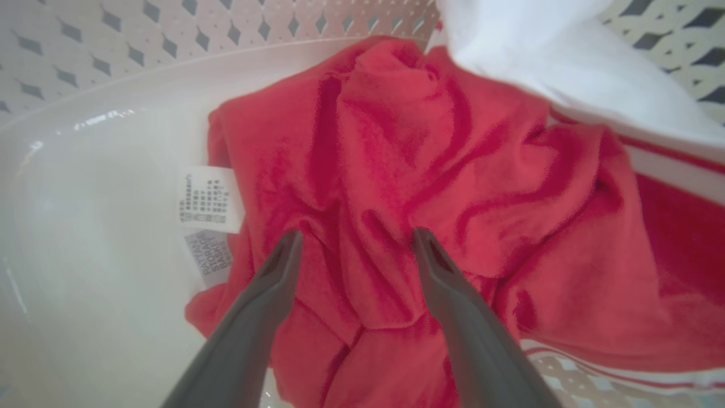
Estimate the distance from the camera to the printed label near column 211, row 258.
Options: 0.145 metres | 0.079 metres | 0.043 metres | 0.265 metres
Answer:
0.145 metres
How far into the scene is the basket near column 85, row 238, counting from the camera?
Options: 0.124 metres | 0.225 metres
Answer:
0.124 metres
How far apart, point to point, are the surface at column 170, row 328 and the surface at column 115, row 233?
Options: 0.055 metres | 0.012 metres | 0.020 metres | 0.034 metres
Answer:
0.055 metres
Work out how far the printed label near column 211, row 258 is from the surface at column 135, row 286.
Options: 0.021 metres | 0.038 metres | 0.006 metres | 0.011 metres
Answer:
0.038 metres
